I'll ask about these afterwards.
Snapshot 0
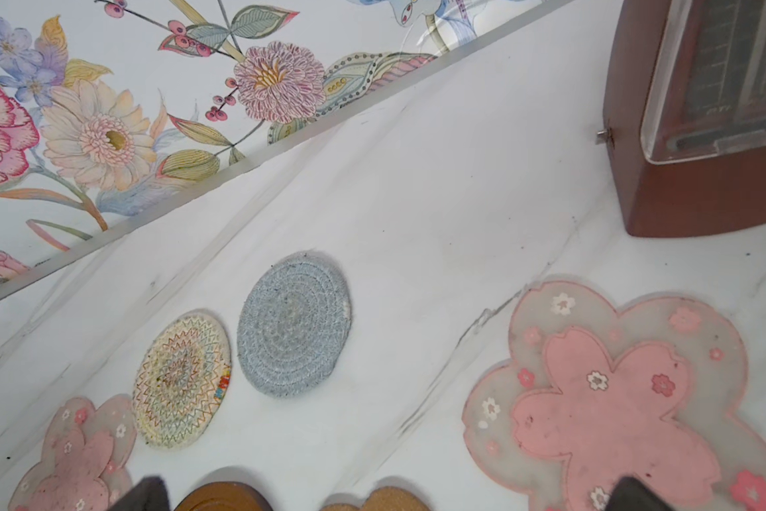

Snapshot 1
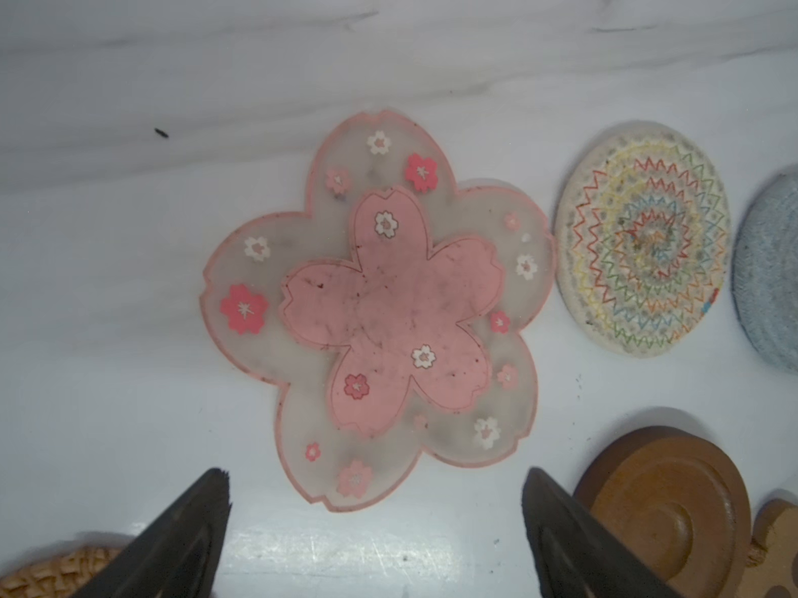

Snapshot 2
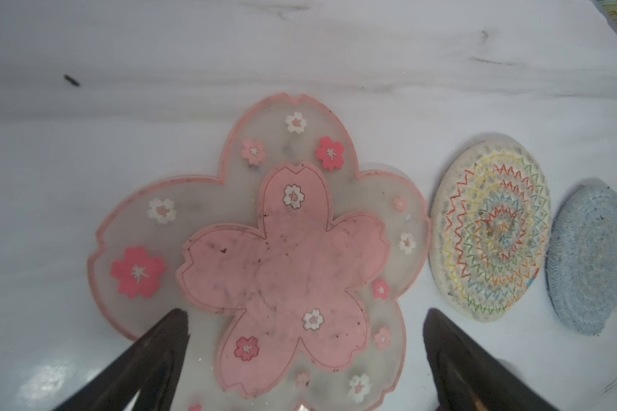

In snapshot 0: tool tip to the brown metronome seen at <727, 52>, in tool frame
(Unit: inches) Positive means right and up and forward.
[5.7, 2.9, 5.3]
